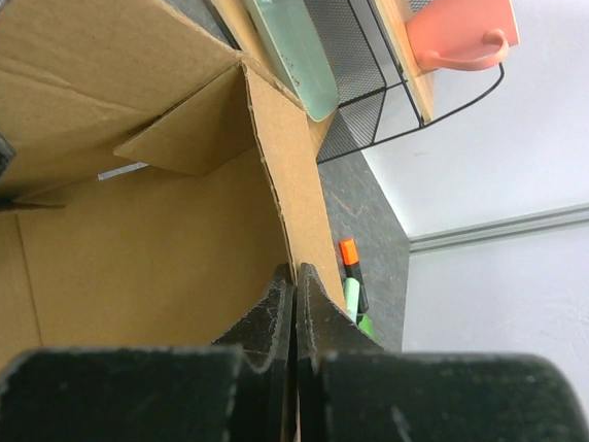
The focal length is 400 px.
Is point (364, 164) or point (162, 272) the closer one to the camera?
point (162, 272)

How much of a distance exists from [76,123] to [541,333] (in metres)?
0.697

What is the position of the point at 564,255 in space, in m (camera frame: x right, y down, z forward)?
(0.469, 0.059, 0.686)

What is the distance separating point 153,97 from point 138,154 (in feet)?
0.122

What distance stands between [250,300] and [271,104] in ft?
0.298

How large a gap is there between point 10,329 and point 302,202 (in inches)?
7.24

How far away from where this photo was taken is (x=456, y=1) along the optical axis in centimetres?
41.3

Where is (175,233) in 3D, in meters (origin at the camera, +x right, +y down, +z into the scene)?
(-0.060, 0.006, 0.206)

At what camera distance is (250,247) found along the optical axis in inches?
7.50

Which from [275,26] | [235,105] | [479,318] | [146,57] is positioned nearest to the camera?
[146,57]

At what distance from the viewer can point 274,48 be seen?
1.469ft

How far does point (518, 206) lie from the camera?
748 millimetres

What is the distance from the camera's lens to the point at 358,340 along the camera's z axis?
80 millimetres

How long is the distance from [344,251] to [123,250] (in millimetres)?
378

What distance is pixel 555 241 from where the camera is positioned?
0.713m

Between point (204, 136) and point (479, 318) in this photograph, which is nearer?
point (204, 136)

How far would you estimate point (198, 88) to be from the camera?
5.04 inches

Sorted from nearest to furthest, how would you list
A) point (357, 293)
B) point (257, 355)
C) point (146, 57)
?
point (257, 355) → point (146, 57) → point (357, 293)

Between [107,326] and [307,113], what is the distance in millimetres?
341

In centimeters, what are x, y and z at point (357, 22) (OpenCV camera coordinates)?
(8.6, -27.1, 54.2)

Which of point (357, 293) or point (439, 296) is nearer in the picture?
point (357, 293)

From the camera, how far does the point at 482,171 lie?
0.717 metres

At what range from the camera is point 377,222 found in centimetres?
70.6
